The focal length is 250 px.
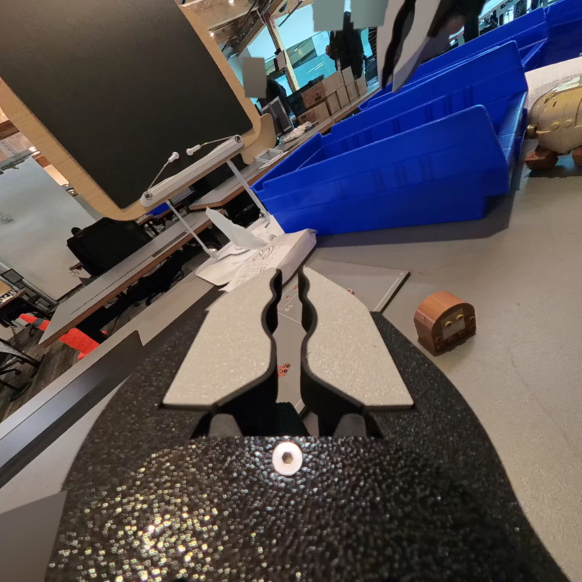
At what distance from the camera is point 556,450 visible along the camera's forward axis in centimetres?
10.9

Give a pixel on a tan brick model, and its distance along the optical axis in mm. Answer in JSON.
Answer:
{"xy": [559, 121], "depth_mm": 213}

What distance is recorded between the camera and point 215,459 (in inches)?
1.92

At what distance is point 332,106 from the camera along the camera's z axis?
230.2 cm

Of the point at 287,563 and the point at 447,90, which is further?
the point at 447,90

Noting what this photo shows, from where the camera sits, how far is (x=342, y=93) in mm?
2339

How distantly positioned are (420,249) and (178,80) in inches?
18.91

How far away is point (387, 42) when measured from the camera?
0.890ft

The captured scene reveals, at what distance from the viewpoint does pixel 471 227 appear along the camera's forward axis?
9.35 inches

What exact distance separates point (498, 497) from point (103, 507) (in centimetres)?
7.2

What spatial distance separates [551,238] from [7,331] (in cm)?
745.3

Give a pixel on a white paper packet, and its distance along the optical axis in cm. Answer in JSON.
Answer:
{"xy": [277, 251], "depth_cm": 32.7}

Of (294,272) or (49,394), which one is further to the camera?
(49,394)

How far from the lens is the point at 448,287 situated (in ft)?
0.652

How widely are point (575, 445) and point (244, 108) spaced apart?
0.585 metres

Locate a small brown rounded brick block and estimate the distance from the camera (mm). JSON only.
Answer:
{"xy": [444, 321], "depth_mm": 153}

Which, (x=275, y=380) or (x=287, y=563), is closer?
(x=287, y=563)

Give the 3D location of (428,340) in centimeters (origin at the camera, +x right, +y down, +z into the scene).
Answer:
(9.0, 3.3, 16.2)

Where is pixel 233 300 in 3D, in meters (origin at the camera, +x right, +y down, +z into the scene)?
(-0.023, 0.004, 0.100)

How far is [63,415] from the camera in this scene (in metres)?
0.329

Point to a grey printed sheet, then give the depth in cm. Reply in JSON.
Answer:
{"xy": [366, 279], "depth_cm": 24.9}

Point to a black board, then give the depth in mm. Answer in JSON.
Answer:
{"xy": [109, 87], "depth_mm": 385}
